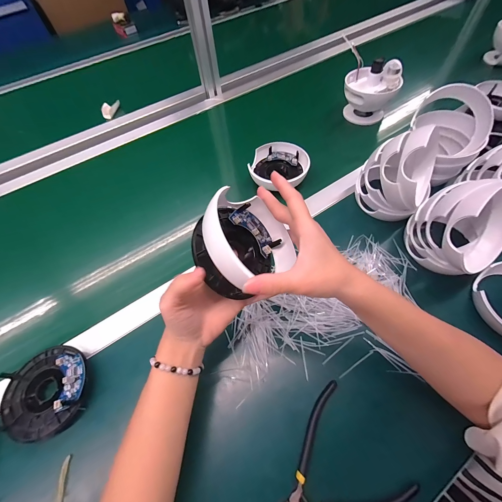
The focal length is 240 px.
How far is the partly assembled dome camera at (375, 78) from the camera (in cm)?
55.0
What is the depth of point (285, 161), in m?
0.46
